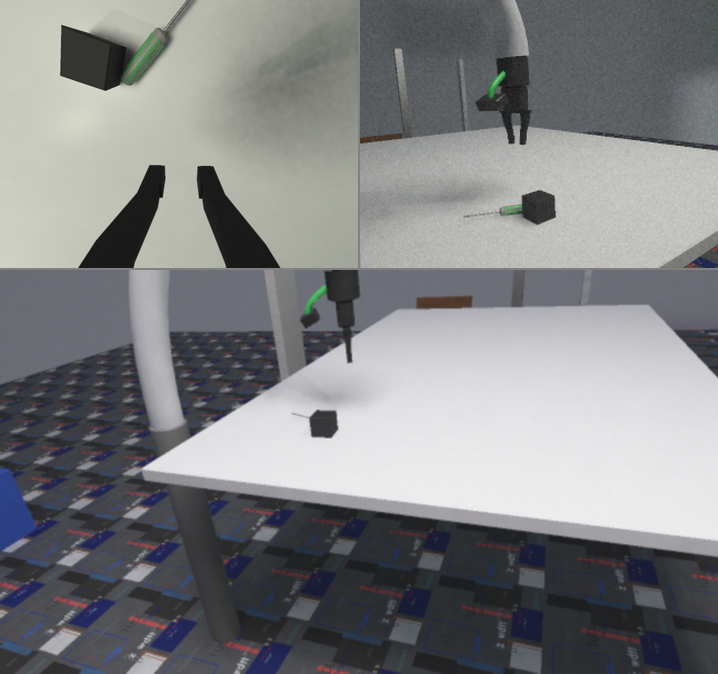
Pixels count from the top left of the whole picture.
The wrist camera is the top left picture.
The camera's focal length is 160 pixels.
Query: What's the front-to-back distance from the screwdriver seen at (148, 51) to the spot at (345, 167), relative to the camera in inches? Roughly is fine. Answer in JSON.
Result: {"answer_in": 4}
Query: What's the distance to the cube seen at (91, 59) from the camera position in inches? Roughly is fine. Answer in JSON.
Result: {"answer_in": 6}
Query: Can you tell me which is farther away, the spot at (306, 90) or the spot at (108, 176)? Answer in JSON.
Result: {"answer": "spot at (108, 176)"}
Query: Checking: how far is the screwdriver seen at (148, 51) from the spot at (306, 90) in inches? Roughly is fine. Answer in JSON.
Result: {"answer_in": 9}
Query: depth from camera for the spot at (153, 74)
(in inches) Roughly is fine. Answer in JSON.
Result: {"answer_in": 8}
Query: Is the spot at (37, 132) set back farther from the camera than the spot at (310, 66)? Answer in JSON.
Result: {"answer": true}
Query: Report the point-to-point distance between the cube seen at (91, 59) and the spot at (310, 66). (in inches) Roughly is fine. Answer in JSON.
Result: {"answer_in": 11}
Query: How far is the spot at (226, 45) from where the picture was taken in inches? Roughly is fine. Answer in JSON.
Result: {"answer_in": 8}
